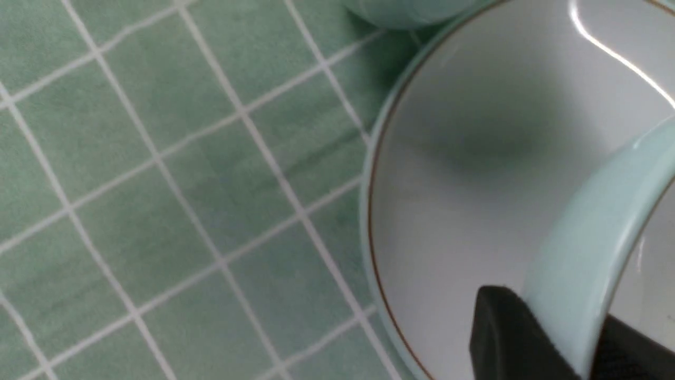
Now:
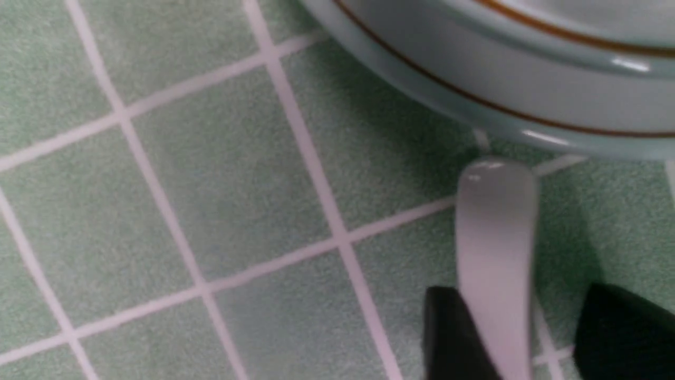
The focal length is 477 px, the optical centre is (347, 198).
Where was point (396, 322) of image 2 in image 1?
out of view
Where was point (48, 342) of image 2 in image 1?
out of view
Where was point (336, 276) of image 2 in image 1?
out of view
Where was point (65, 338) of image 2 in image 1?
out of view
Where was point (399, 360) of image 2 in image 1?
out of view
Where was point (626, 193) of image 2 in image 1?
out of view
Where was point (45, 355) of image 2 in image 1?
out of view
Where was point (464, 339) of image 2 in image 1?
on the gripper
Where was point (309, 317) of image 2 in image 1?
out of view
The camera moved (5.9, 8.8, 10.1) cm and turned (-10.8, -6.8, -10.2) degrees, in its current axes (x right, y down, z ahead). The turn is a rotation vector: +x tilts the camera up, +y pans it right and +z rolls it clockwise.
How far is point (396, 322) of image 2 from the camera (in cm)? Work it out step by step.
Same point in image 1: out of view, so can't triangulate
Depth: about 12.4 cm
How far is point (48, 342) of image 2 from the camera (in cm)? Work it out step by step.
Same point in image 1: out of view, so can't triangulate
Depth: about 13.0 cm
